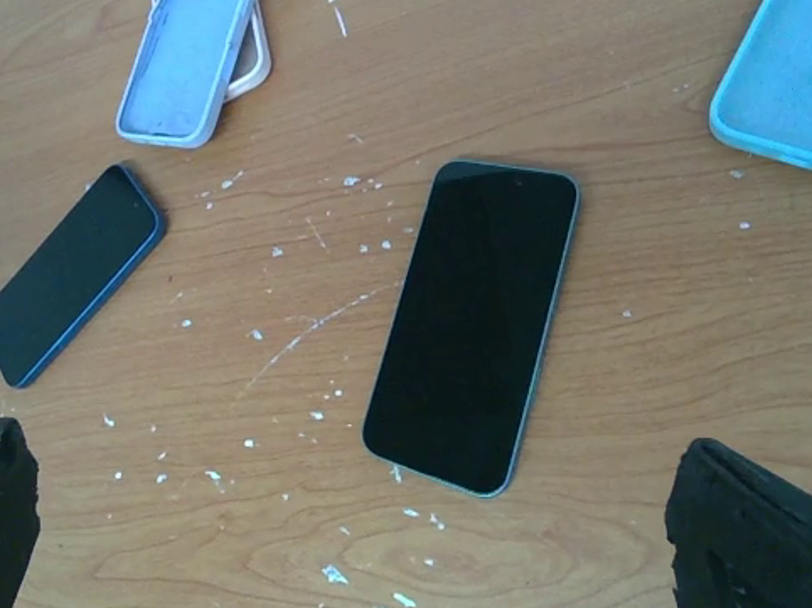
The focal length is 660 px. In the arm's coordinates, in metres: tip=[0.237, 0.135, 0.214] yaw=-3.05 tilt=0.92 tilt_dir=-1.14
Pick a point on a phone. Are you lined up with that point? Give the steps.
Phone: pixel (460, 366)
Going straight down, the gripper lands at: (565, 472)
Offset right in the picture ≈ -0.039 m
Offset up in the picture ≈ 0.046 m
Picture right, in the arm's axes = (cos(yaw), sin(yaw)) = (cos(-3.05), sin(-3.05)) = (-0.996, -0.091)
Picture up, in the arm's axes = (-sin(yaw), cos(yaw)) = (0.091, -0.996)
Move = offset right * picture right + offset up * picture up = -0.039 * (-0.996, -0.091) + 0.046 * (0.091, -0.996) = (0.043, -0.042) m
Target = tip + move = (0.237, 0.135) + (0.043, -0.042) = (0.280, 0.093) m
Length of the move = sqrt(0.043^2 + (-0.042)^2) = 0.060 m
Lined up (within 0.02 m)? 0.060 >= 0.02, so no
